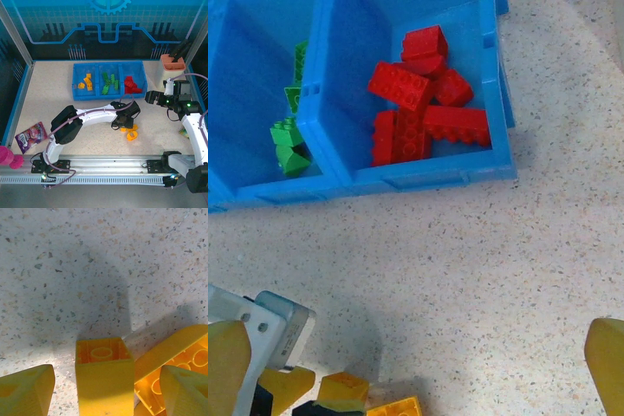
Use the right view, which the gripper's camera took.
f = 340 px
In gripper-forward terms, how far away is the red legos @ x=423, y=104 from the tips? Around 26.6cm to go.
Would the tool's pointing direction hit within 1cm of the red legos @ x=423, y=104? No.
